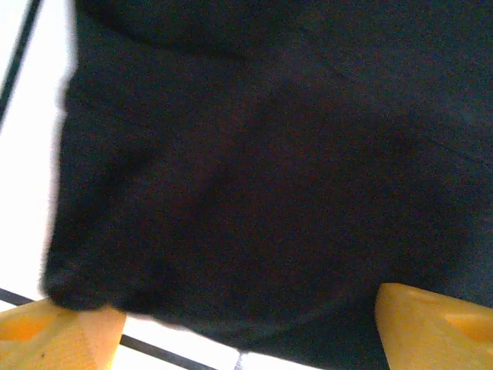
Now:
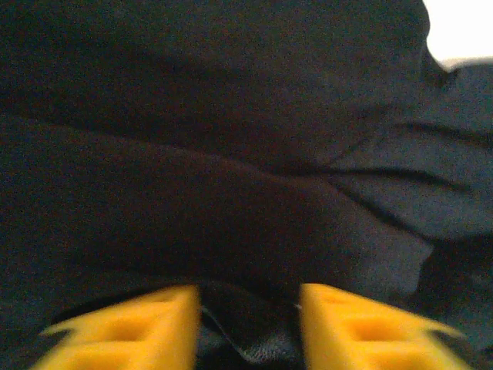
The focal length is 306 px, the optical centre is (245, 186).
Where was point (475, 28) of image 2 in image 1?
out of view
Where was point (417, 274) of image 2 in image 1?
out of view
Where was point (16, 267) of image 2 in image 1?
out of view
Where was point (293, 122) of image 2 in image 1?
out of view
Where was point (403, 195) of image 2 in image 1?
out of view
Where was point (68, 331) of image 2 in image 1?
on the gripper
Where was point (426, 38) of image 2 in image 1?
out of view
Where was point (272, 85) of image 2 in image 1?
out of view
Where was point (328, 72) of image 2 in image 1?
out of view
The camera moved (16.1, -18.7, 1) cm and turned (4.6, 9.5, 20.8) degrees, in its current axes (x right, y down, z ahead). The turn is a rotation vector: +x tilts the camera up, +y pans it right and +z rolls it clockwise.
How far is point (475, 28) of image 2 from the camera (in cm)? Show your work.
Same point in image 1: out of view, so can't triangulate
Depth ≈ 13.9 cm
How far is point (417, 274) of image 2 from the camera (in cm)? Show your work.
Same point in image 1: out of view, so can't triangulate
Depth ≈ 12.3 cm
